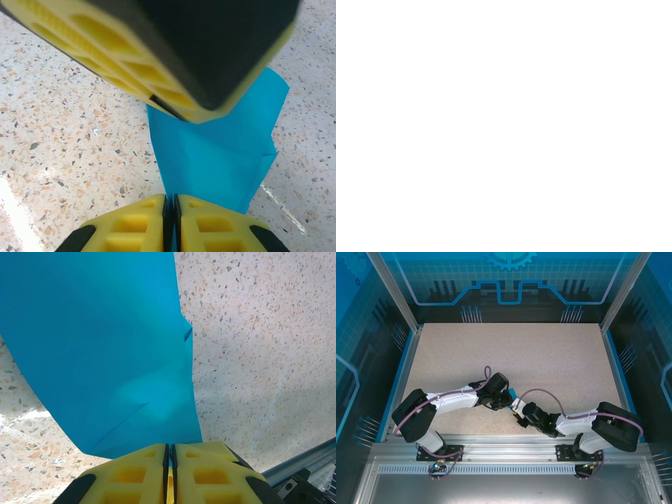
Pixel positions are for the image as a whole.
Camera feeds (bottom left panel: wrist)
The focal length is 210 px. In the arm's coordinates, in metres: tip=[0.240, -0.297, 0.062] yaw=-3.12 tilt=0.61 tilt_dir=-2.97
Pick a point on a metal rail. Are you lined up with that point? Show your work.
Metal rail: pixel (310, 462)
Spot straight below the gripper: (126, 406)
Error right in the image ≈ 0.373 m
Error up in the image ≈ -0.249 m
Image right, in the arm's axes = (cos(yaw), sin(yaw)) = (cos(-3.12), sin(-3.12)) = (-1.000, -0.022)
Image up, in the arm's axes = (-sin(yaw), cos(yaw)) = (0.022, -1.000)
Move = error right × image right + error up × image up = 0.373 × (-1.000, -0.022) + (-0.249) × (0.022, -1.000) = (-0.378, 0.241) m
Goal = tip + move = (0.240, -0.297) + (-0.378, 0.241) = (-0.138, -0.056) m
Distance to move = √((-0.378)² + 0.241²) = 0.448 m
Lined up (within 0.02 m)? 0.448 ≥ 0.02, so no
